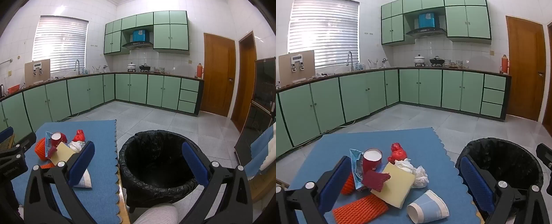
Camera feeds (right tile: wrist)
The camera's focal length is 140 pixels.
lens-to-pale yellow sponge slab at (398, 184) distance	27 cm
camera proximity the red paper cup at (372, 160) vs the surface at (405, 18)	the red paper cup at (372, 160)
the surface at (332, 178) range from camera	8 cm
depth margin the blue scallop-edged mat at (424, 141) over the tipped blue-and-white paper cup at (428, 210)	33 cm
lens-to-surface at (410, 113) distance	229 cm
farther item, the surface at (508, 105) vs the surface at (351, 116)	the surface at (508, 105)
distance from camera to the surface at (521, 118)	204 cm
